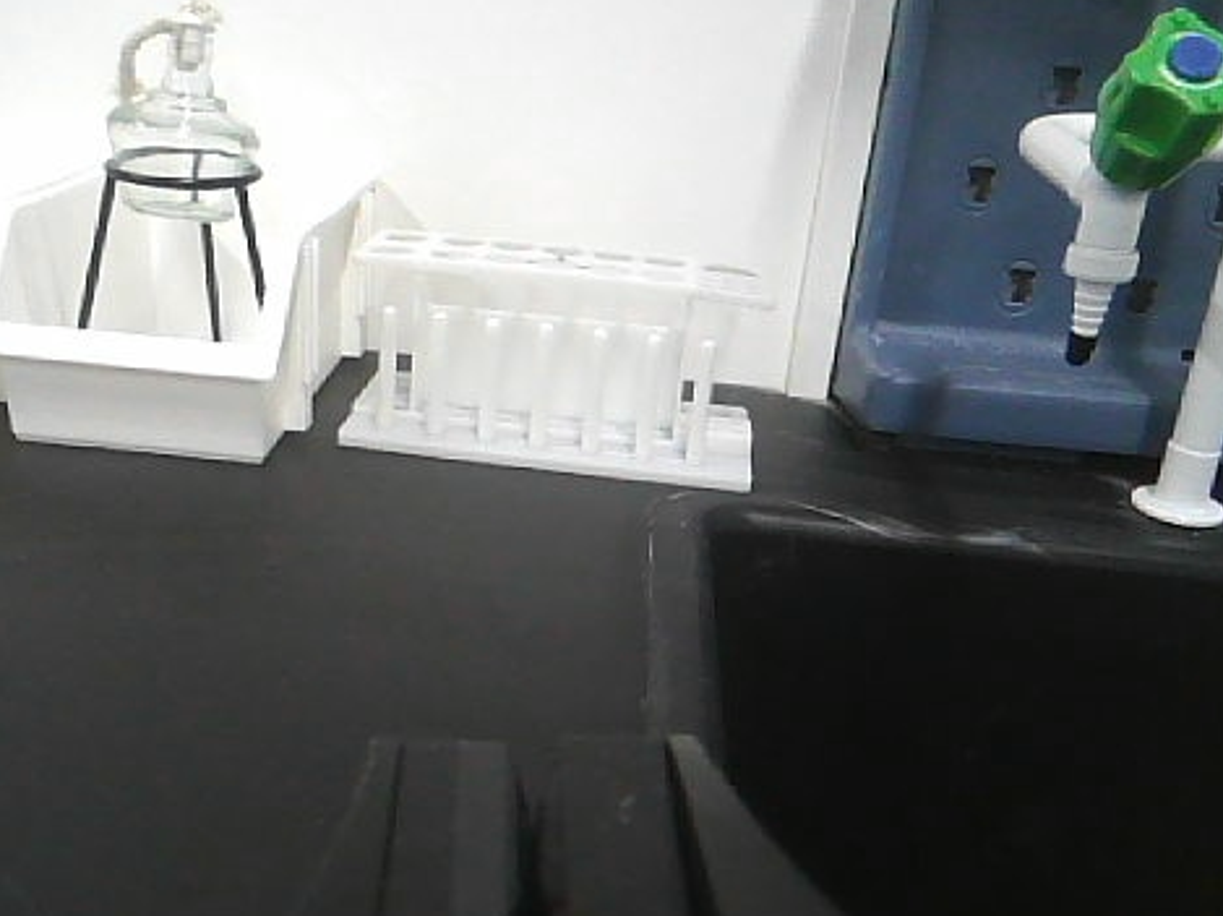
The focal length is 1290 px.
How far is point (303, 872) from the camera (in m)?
0.39
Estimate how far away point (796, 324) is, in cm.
82.0
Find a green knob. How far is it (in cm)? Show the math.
Pixel: (1166, 103)
Opposite edges: (1121, 67), (1217, 139)
Size in pixels = √((1217 - 1121)² + (139 - 67)²) = 120 px
True size ≈ 3.9 cm
Distance from the camera = focal length × true size / size in pixels = 1290 × 3.9 / 120 = 41.9 cm
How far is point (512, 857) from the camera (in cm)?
9.7
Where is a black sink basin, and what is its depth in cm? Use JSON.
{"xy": [1067, 771], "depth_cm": 67.0}
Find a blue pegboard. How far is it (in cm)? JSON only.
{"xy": [1020, 14], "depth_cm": 71.6}
